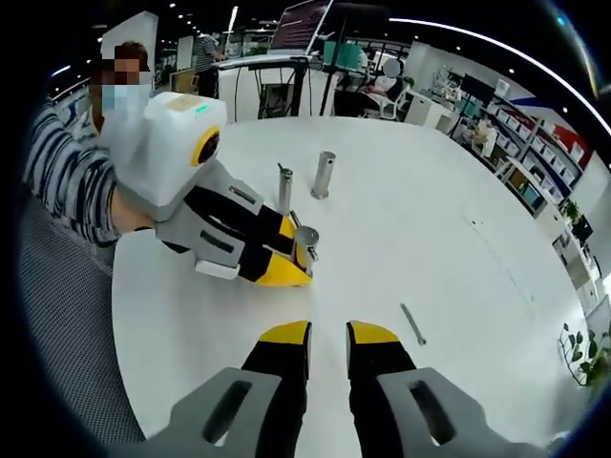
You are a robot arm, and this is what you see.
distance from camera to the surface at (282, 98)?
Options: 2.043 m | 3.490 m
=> 2.043 m
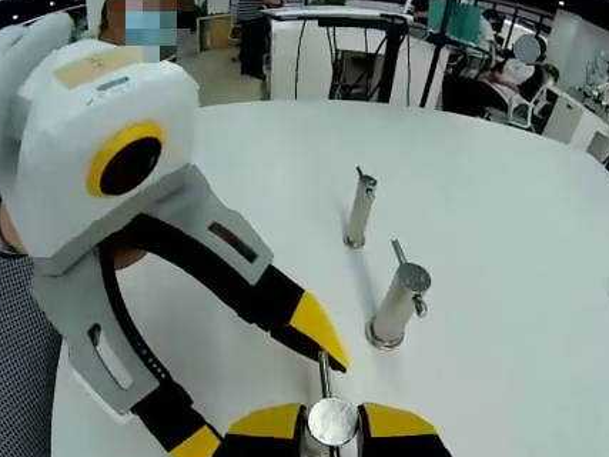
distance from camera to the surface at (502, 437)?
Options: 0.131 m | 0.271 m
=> 0.131 m
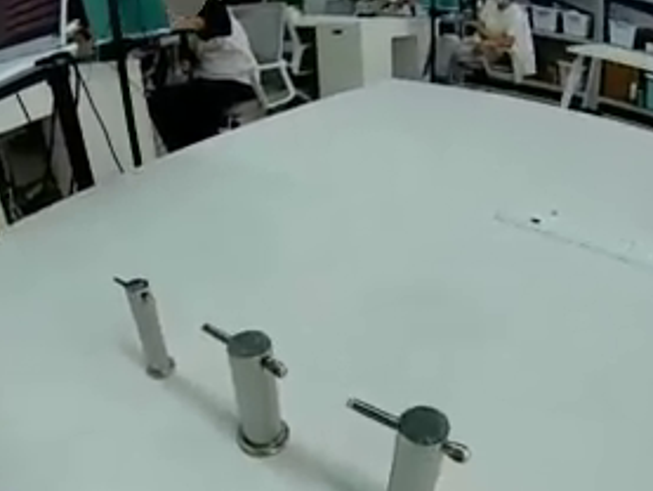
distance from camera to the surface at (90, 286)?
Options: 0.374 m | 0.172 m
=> 0.374 m
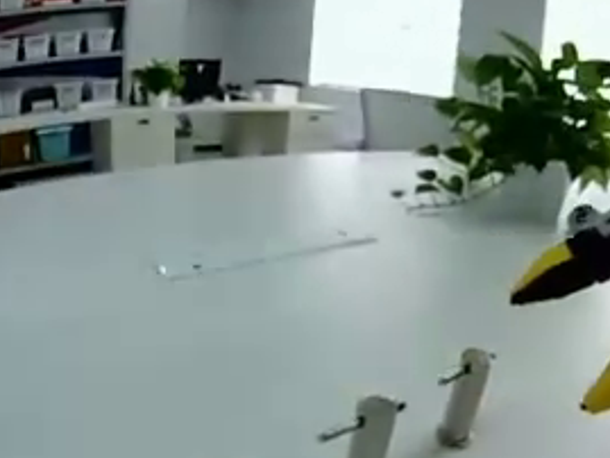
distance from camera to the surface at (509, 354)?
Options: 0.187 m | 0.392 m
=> 0.392 m
